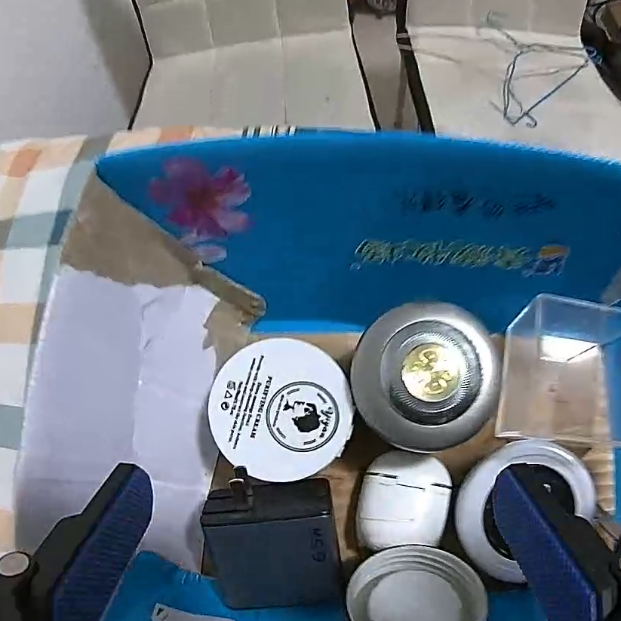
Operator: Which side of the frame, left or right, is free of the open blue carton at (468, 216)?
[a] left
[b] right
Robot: [a] left
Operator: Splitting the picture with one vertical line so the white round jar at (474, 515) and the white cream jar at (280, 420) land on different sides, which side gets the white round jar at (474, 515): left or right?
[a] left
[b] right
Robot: [b] right
